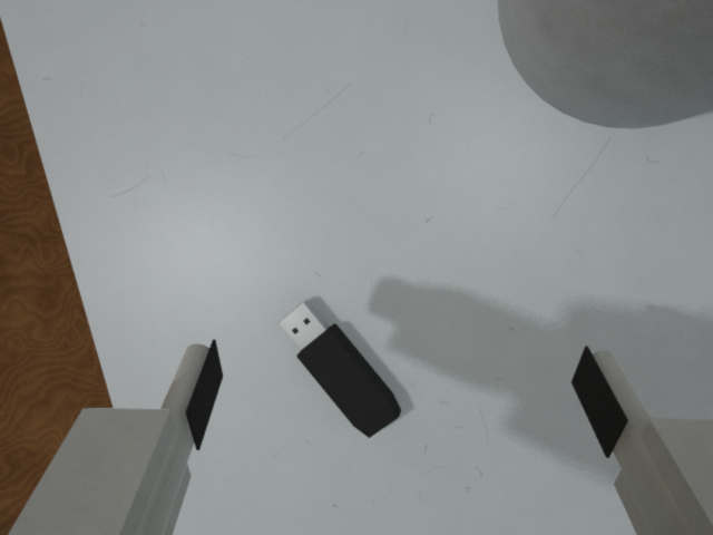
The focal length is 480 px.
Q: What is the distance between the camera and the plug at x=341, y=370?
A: 15.3 centimeters
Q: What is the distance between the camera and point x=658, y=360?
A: 13.8 centimeters
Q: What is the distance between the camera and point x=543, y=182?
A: 13.7 centimeters
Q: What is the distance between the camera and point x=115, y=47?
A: 16.2 centimeters
